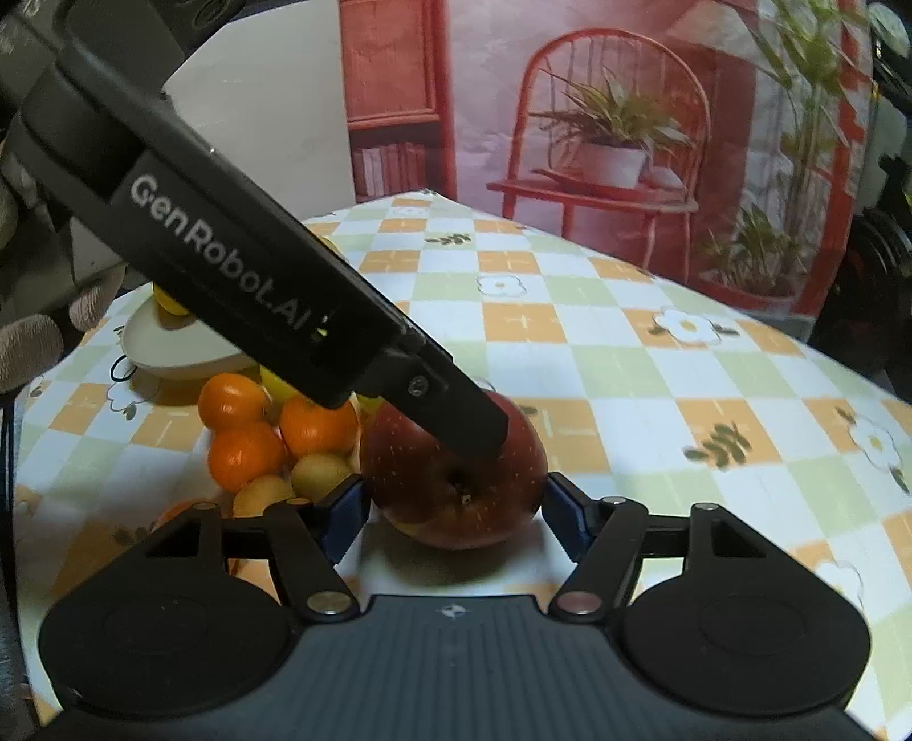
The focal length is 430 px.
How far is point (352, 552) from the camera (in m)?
0.16
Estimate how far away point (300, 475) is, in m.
0.17
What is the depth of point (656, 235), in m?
0.84
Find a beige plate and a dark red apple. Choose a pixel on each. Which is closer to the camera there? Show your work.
Beige plate: at (166, 346), depth: about 27.8 cm
Dark red apple: at (454, 503), depth: about 11.8 cm
Compare the depths: 11.8 < 27.8
Closer: dark red apple
